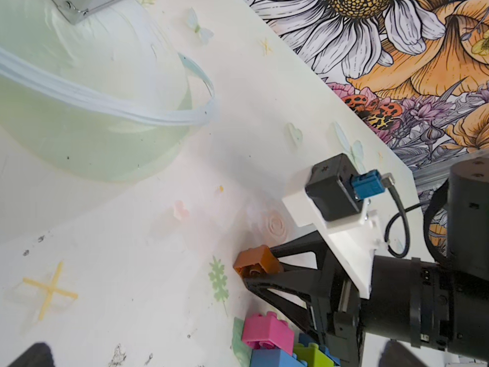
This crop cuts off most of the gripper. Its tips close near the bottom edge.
### Does the TCP fall short of the small pink plastic brick after 20 cm along its heading?
No

### Which way is the small pink plastic brick from the gripper, left or right?
Right

